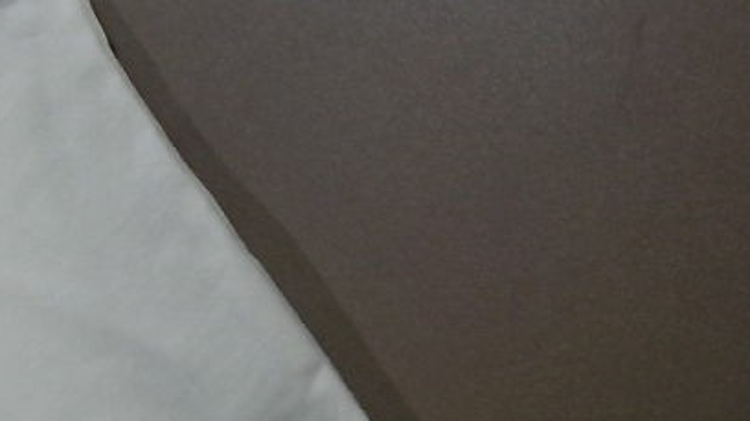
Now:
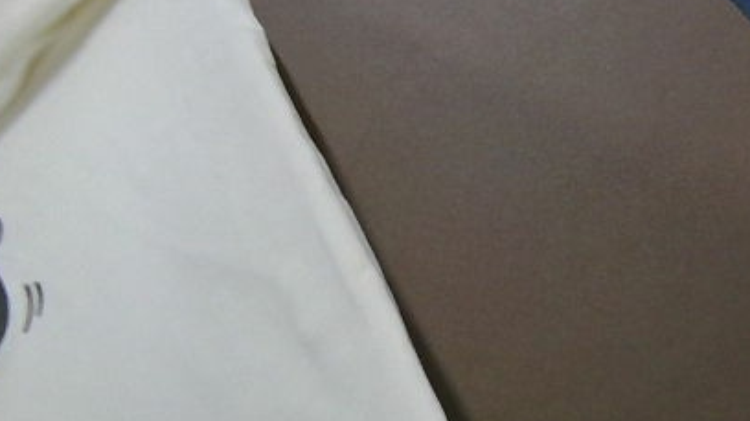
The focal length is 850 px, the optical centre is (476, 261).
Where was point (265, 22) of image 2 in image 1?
out of view
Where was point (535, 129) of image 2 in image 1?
[446, 85]
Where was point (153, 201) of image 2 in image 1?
out of view
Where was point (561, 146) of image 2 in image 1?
[484, 109]
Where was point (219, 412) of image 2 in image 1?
out of view
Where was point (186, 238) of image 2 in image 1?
out of view
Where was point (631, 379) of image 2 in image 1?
out of view
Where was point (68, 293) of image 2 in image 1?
out of view
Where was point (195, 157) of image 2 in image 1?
out of view
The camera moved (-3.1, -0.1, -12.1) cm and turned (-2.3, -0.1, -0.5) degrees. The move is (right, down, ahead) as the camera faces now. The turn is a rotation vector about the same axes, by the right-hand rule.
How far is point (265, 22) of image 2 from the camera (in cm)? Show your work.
Match in image 1: out of view, so can't triangulate
Depth ≈ 37.0 cm
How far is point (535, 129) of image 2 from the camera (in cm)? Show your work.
Match in image 1: (446, 85)
Lens distortion: small
Corrected for the turn = (446, 85) rotated by (2.3, 0.1, 0.5) degrees = (449, 49)
Parallax in x = 449 - 535 = -86 px
Pixels from centre = 449 - 476 = -27 px
Depth = (focal length · move right - pixels from centre · move ahead) / parallax = (850 · (-3.1) - (-27) · (-12.1)) / (-86) = (-2635 - 326.7) / (-86) = -2961.7 / (-86) = 34.4 cm
